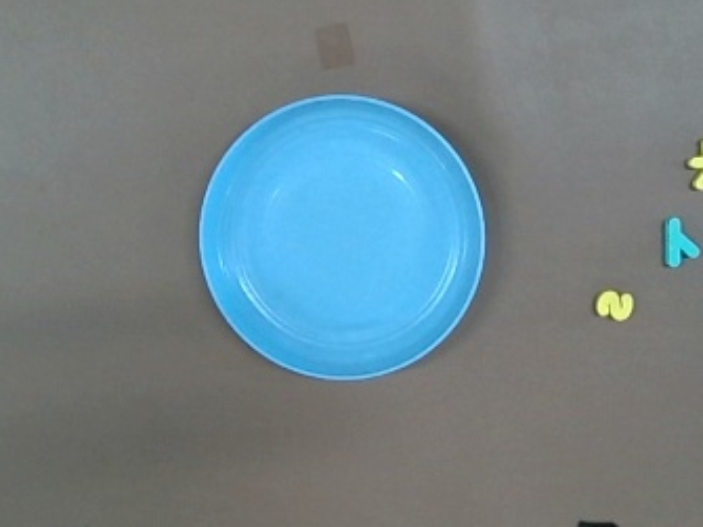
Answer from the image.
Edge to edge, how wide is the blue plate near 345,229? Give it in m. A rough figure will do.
approx. 0.20 metres

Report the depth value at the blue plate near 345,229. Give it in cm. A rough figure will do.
approx. 58 centimetres

